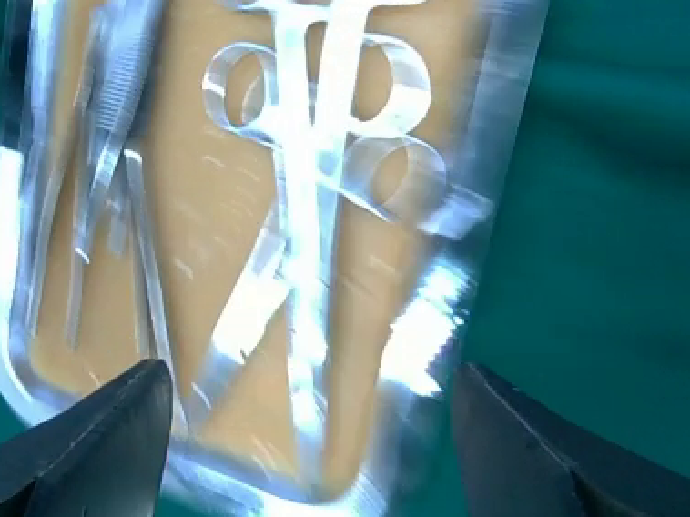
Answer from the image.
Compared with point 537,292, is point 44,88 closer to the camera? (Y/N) N.
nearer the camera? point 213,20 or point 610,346 point 610,346
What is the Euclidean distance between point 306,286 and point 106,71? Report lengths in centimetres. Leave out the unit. 12.1
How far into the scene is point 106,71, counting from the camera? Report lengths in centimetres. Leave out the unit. 28.6
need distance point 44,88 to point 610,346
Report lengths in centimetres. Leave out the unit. 24.2
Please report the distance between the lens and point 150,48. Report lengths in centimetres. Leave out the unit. 27.9
